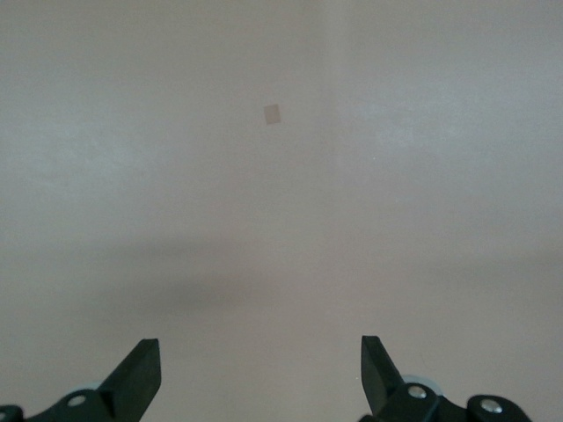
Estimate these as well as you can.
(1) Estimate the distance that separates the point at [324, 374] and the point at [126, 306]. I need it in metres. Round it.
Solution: 0.36 metres
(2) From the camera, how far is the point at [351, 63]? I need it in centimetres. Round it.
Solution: 53 centimetres
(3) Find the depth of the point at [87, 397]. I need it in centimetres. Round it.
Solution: 11 centimetres
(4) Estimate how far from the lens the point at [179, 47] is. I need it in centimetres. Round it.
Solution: 53 centimetres
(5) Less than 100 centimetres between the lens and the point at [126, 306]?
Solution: Yes
